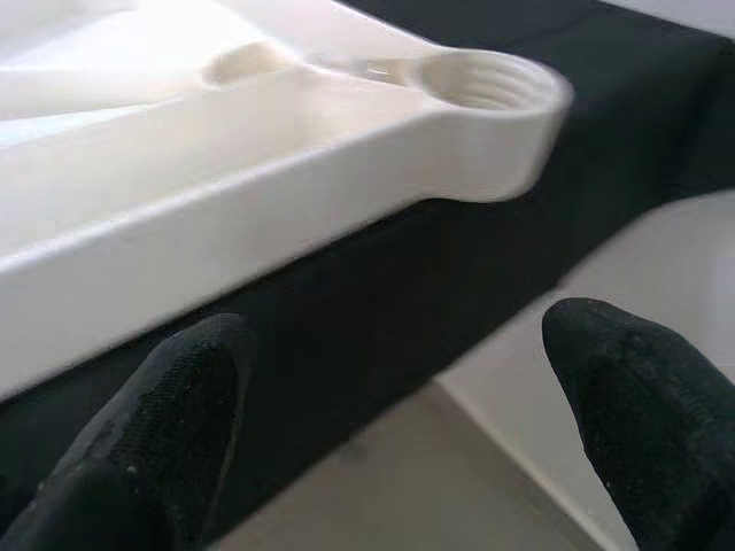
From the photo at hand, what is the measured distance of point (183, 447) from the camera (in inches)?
2.66

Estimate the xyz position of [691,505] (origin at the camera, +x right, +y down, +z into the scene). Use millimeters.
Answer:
(41, 30, 61)

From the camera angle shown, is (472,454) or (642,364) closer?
(642,364)

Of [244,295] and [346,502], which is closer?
[244,295]

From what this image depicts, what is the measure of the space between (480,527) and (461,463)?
0.340 ft

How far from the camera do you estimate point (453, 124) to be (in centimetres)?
17.3

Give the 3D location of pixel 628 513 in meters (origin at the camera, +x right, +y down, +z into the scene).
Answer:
(0.041, 0.038, 0.074)

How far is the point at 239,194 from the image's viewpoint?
13.8 centimetres

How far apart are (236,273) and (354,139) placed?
6.0cm

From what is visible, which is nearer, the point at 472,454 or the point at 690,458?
the point at 690,458

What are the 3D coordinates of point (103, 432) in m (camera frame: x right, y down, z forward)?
(-0.036, 0.021, 0.062)

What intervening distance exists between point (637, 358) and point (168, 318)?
0.439ft

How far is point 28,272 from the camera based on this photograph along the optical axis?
115 mm

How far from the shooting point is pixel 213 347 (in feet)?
0.27

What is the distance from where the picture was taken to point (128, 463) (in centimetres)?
5.9

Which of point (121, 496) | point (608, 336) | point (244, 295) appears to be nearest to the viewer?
point (121, 496)

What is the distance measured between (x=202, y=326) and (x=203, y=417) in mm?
19

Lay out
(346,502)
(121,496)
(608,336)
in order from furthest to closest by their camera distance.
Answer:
(346,502) → (608,336) → (121,496)

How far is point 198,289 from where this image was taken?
15.2 cm

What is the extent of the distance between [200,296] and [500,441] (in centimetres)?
71.7

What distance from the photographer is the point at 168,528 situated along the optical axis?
0.205 ft

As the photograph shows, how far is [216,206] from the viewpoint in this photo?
0.14m

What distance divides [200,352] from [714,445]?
7.4cm
